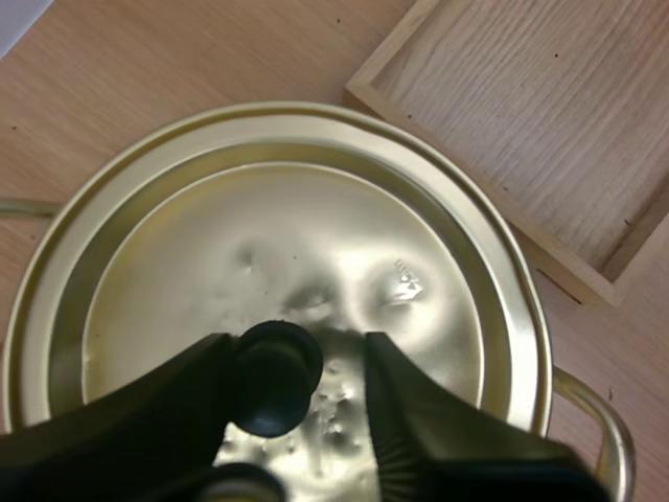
Q: What camera-frame translation would place the black knob at (274, 361) exactly where the lid at (315, 231) is (left/right, up/down, forward/back)? (in m) Count right and down and forward as positive.
A: [+0.010, -0.037, +0.020]
Q: For grasp planning: is the width of the black knob more than 0.01 meters?
A: yes
